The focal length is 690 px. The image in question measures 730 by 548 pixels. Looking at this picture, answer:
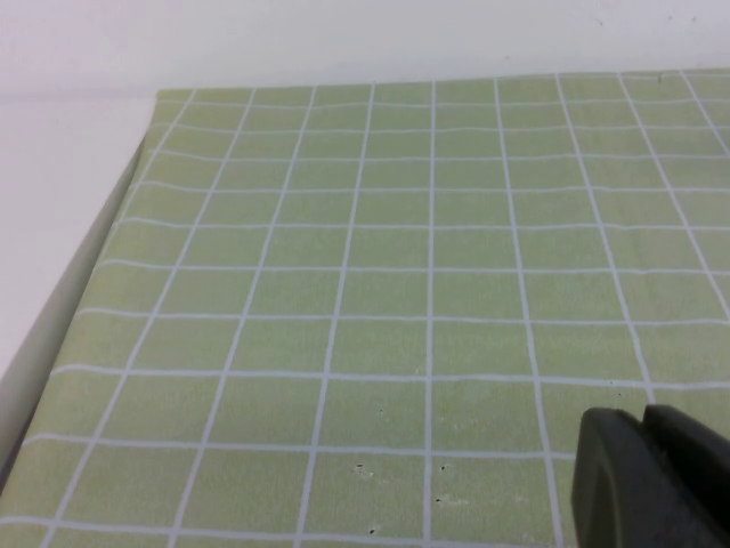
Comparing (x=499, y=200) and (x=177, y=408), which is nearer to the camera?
(x=177, y=408)

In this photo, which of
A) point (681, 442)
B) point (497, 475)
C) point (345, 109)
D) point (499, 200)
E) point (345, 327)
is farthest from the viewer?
point (345, 109)

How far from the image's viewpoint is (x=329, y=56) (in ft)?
1.65

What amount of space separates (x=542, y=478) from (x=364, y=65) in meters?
0.35

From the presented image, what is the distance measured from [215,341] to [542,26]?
0.33m

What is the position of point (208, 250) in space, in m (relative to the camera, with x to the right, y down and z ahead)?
(-0.083, -0.018, 0.373)

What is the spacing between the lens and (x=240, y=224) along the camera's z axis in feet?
1.28

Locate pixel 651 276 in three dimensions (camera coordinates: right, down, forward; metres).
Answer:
(0.142, -0.003, 0.338)

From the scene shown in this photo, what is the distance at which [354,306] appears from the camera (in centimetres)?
33.5

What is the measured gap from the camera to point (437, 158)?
0.43 meters

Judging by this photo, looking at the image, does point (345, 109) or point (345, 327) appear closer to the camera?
point (345, 327)

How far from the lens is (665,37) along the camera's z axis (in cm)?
48.9

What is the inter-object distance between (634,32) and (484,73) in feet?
0.35

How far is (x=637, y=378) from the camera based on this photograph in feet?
0.96

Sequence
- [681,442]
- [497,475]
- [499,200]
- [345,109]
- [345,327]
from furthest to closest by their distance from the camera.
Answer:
[345,109] > [499,200] > [345,327] > [497,475] > [681,442]

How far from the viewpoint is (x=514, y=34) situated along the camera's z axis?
1.608 feet

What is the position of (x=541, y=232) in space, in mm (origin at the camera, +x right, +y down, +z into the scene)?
(96, -27, 369)

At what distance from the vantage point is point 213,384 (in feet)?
0.99

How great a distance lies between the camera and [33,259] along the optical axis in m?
0.37

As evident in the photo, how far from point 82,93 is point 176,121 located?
0.337ft

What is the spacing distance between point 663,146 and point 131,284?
321 mm

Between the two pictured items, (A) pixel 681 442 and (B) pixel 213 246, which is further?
(B) pixel 213 246

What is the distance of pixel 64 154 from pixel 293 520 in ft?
1.03
